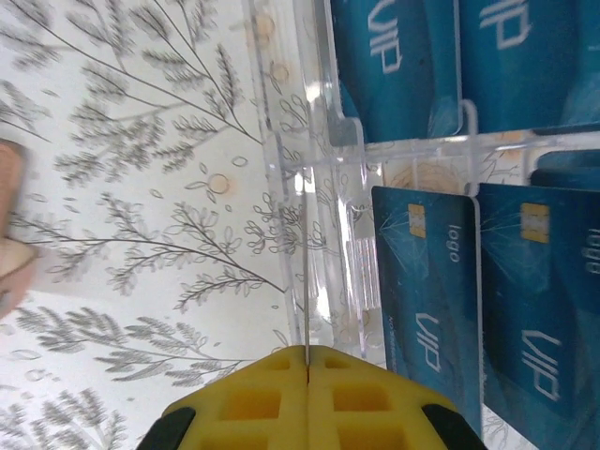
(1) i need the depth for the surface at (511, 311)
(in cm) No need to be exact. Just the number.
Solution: 12
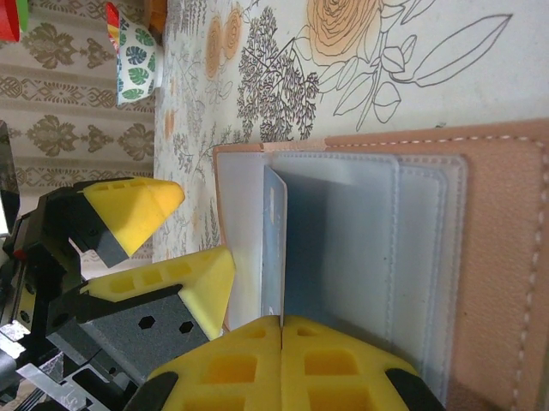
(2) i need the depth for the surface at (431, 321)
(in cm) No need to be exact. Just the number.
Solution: 7
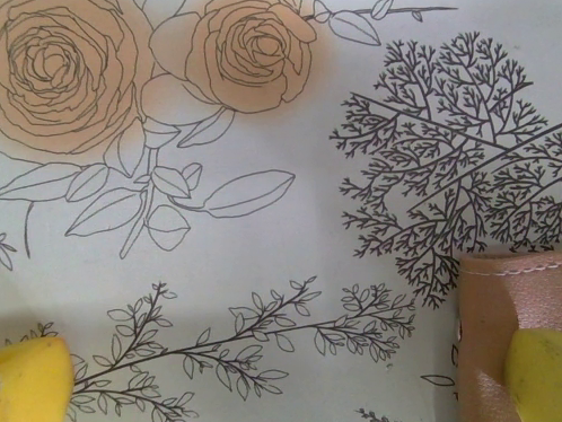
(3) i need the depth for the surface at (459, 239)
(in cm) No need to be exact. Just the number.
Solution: 10
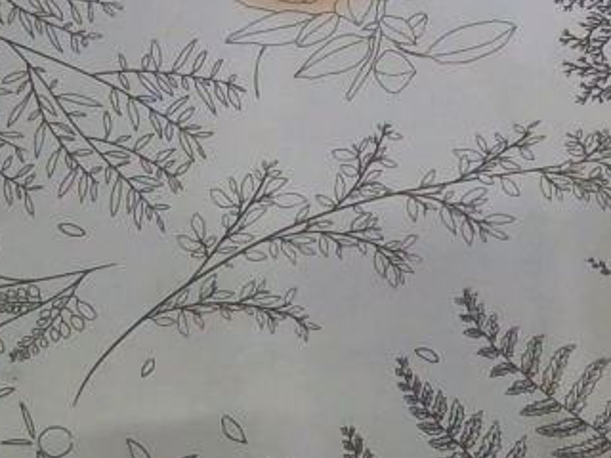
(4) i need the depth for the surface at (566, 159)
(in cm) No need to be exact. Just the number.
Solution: 16
